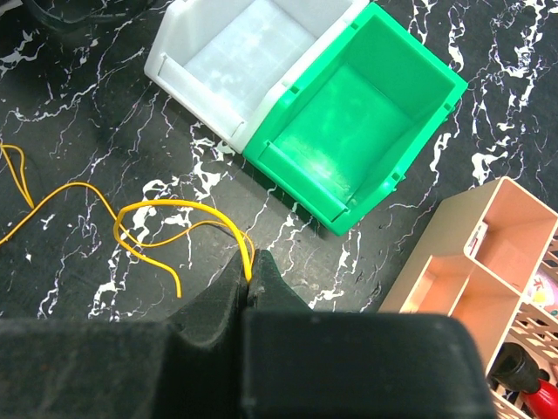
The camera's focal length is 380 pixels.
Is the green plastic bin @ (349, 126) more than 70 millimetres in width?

Yes

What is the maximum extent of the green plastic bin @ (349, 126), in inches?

around 7.2 inches

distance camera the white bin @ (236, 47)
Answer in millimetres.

About 402 millimetres from the camera.

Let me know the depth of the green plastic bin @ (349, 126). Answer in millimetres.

406 millimetres, roughly.

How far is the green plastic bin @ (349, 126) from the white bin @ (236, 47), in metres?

That's roughly 0.146 metres.

